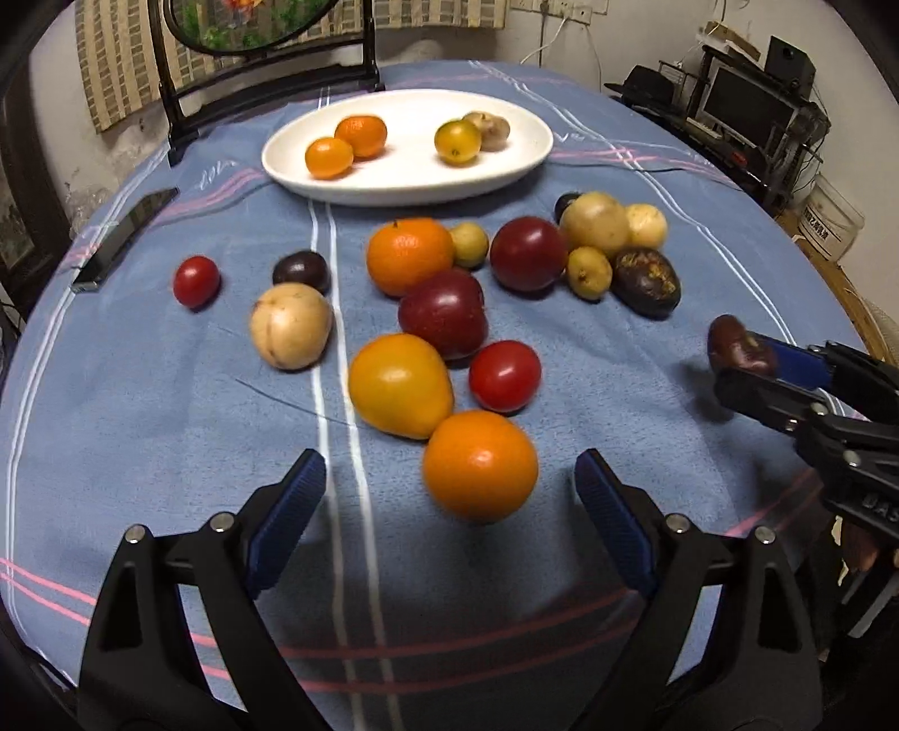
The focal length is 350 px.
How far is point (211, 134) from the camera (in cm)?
38.0
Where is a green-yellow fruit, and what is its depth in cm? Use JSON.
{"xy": [588, 273], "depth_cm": 16.7}
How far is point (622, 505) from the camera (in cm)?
7.7
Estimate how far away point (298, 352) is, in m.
0.140
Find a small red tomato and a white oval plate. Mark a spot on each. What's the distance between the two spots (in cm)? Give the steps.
Small red tomato: at (504, 374), depth: about 13.0 cm
White oval plate: at (407, 174), depth: about 24.7 cm
Difference in the image plane: about 16.1 cm
Depth difference = 24.7 - 13.0 = 11.7 cm
Total distance = sqrt(difference in the image plane^2 + depth difference^2) = sqrt(16.1^2 + 11.7^2) = 19.9 cm
